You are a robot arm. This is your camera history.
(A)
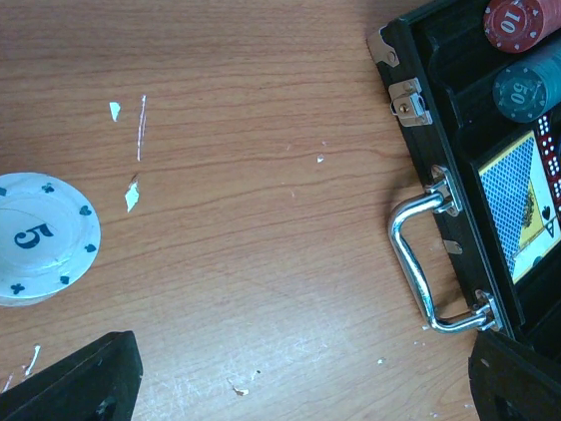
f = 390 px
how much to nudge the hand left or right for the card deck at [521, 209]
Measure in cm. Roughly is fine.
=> 15 cm to the right or so.
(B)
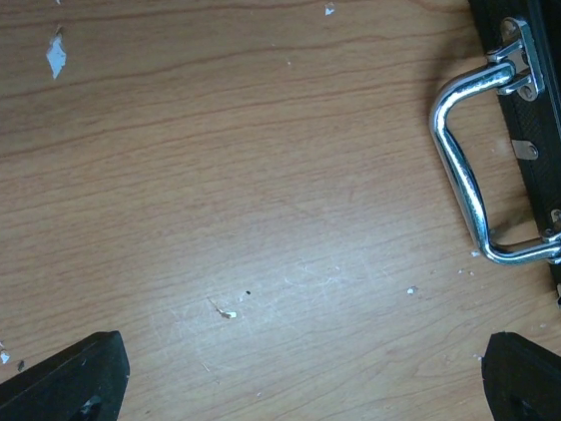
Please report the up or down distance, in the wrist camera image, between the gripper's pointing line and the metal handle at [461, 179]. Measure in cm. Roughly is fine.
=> Offset is 1 cm up.
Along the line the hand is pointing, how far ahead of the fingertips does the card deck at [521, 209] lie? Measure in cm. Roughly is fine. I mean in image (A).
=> That'd be 17 cm.
